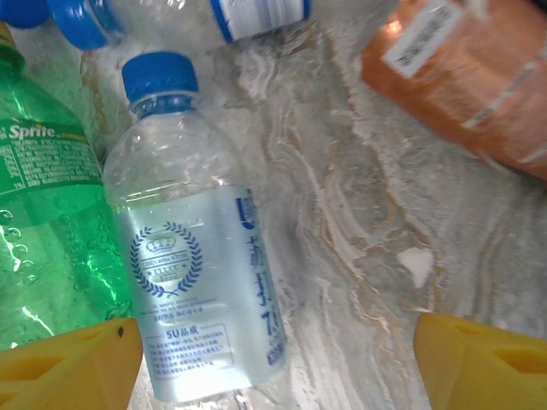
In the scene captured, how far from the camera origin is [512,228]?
17.9 cm

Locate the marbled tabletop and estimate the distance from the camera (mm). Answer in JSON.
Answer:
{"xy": [367, 239], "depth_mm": 181}

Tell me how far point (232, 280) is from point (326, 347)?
0.087 metres

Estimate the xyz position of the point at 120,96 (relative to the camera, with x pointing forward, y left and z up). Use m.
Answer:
(0.183, 0.085, 0.060)

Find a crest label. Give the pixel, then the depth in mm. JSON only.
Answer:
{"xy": [192, 256], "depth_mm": 125}

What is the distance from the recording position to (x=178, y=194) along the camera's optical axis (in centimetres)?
12.7

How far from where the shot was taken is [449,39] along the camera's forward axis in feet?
0.392

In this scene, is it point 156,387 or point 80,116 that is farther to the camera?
point 80,116

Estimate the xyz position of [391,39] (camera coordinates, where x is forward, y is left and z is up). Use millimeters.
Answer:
(125, -44, 63)

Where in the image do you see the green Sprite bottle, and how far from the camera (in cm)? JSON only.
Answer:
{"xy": [44, 213], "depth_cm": 12.8}

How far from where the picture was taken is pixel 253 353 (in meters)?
0.125

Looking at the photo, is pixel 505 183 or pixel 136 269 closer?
pixel 136 269

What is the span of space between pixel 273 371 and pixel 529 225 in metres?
0.157

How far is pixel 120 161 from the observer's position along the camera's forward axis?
5.22 inches

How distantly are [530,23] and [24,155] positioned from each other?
0.197 meters

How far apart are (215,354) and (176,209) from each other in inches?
2.22

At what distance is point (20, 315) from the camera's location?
0.121 m

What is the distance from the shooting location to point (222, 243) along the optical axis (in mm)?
125

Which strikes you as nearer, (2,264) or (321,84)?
(2,264)

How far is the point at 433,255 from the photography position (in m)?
0.180
